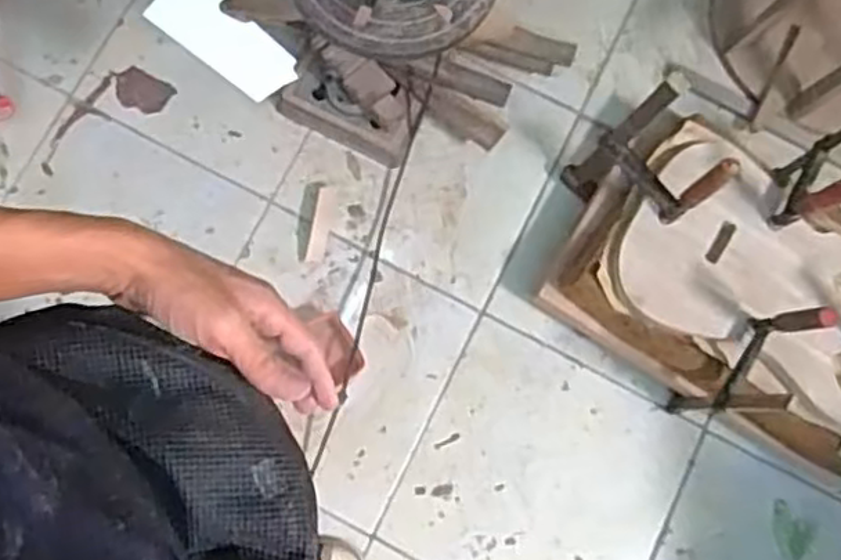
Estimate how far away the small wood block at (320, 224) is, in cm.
149.8
